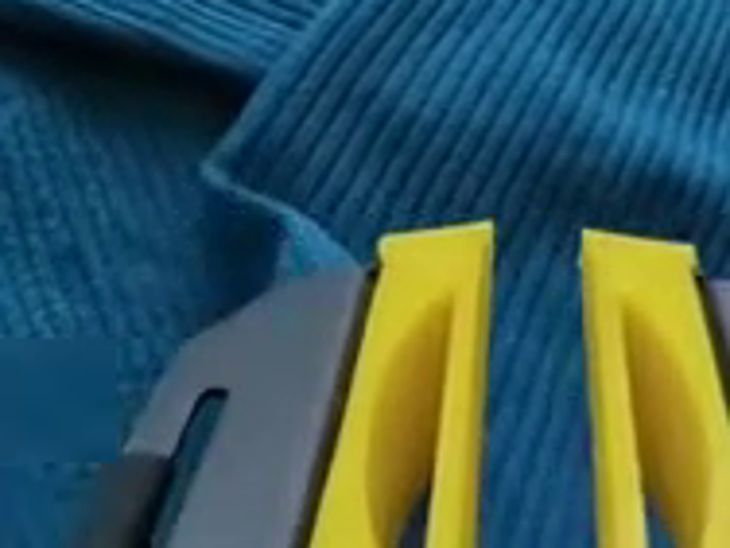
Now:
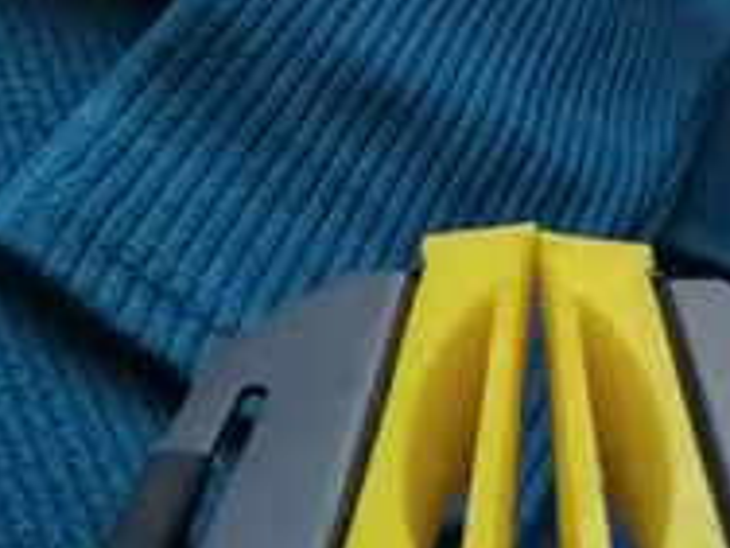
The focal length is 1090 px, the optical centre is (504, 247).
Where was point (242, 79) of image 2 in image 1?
[357, 164]
